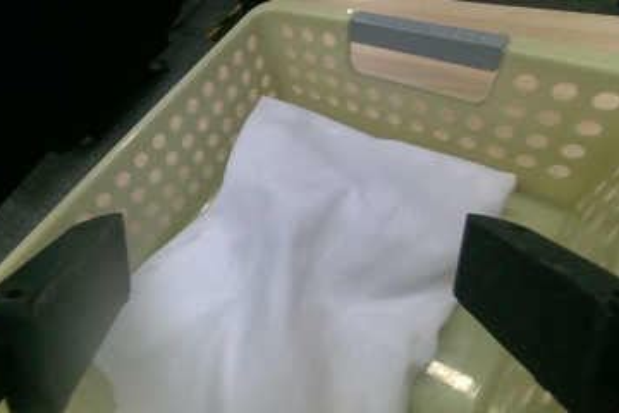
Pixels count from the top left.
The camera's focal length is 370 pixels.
Compute the real length of the grey handle. (in centimetres) Round it.

About 8 cm

